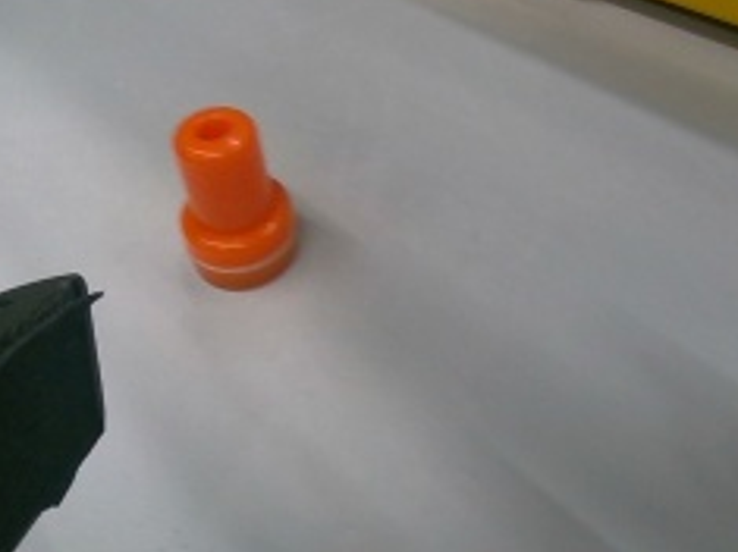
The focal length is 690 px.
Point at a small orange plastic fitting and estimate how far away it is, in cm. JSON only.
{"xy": [240, 208], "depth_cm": 14.6}
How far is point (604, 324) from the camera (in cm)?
14.9
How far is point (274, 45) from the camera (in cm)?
22.3
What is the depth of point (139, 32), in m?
0.233
